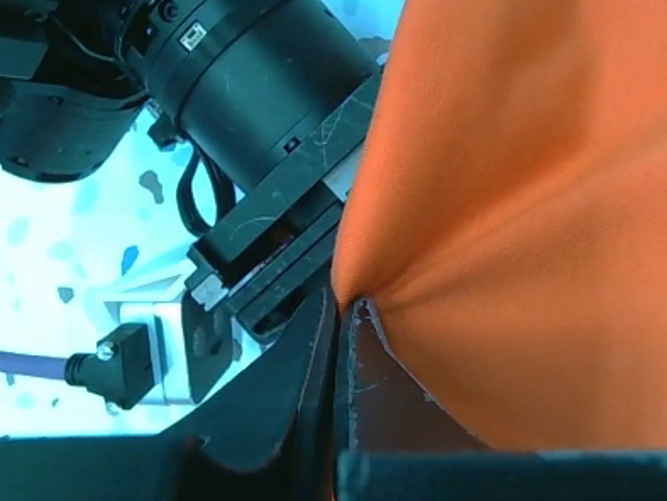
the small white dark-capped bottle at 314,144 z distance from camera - Can't see any small white dark-capped bottle
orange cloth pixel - 639,159
